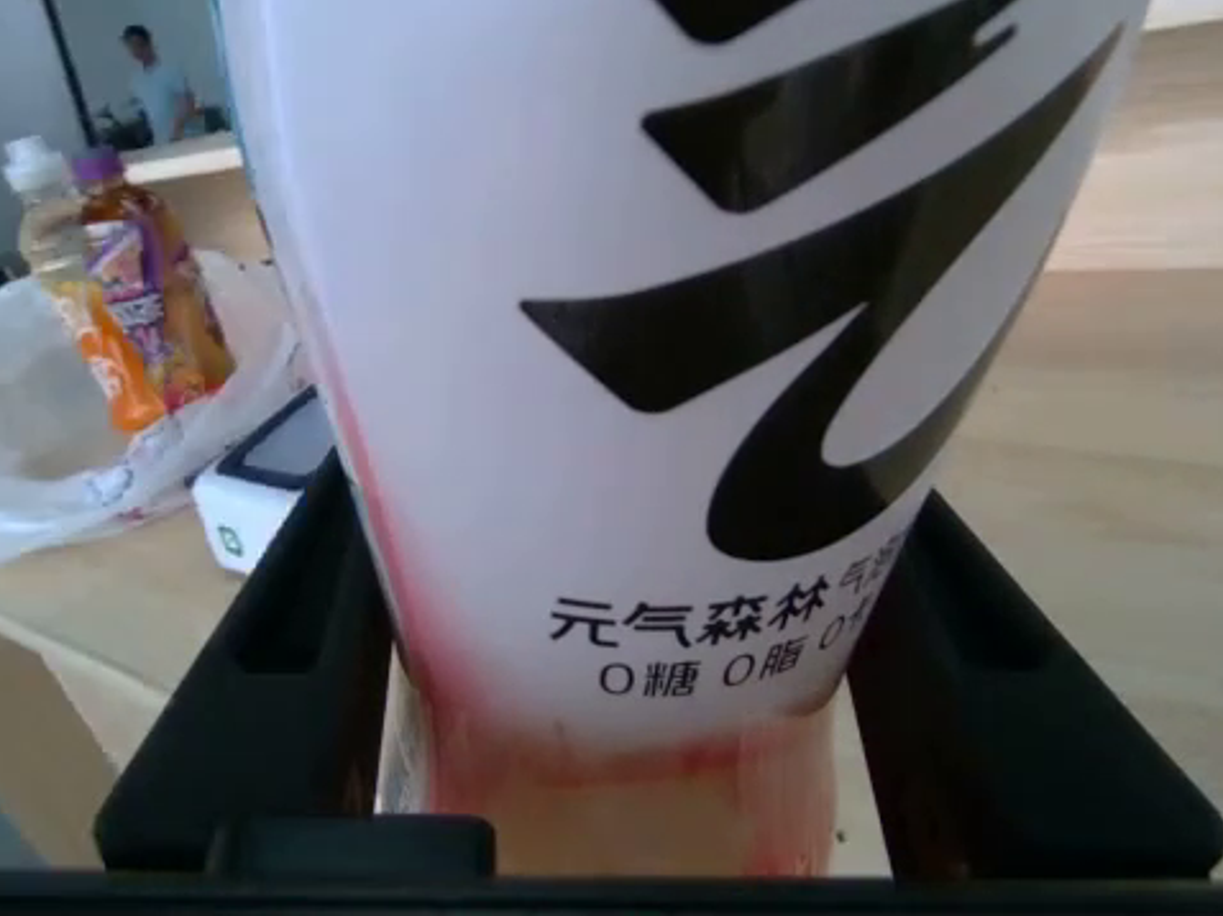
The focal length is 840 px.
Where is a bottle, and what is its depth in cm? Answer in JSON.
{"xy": [139, 262], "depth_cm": 55.1}
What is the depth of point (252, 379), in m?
0.60
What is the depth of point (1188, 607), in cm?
30.1
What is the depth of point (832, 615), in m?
0.08
